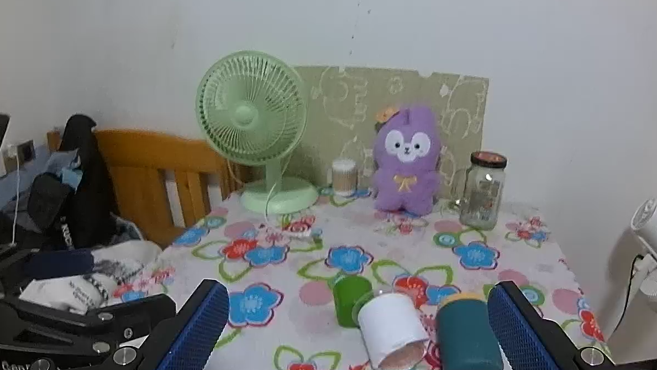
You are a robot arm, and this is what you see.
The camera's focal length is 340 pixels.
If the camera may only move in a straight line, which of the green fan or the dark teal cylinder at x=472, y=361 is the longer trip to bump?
the green fan
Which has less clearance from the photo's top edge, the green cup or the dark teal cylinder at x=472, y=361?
the green cup
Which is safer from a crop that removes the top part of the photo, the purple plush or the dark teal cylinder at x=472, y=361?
the dark teal cylinder
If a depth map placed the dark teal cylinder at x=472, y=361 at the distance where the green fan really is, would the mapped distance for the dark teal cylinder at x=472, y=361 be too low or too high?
too high
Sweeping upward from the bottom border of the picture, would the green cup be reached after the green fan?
no
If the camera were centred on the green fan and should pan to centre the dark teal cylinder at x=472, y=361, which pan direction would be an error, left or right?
left
